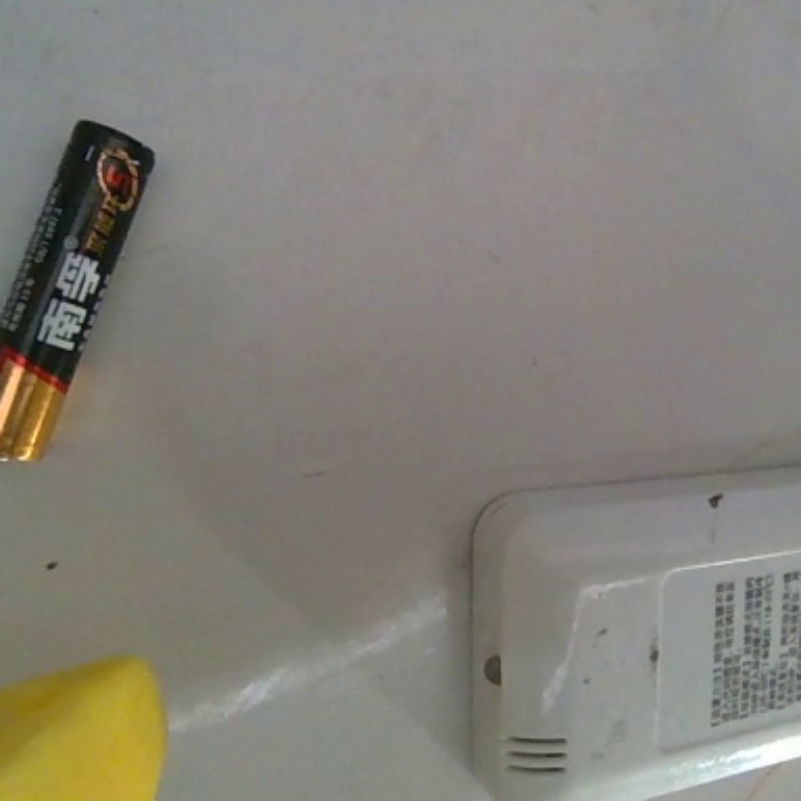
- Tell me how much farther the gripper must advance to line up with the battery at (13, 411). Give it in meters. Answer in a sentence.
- For the fingertips to be even with the battery at (13, 411), the arm must advance 0.019 m.
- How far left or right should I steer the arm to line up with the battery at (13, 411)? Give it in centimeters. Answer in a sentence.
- Measured left/right from the fingertips, the battery at (13, 411) sits 6.1 cm left.
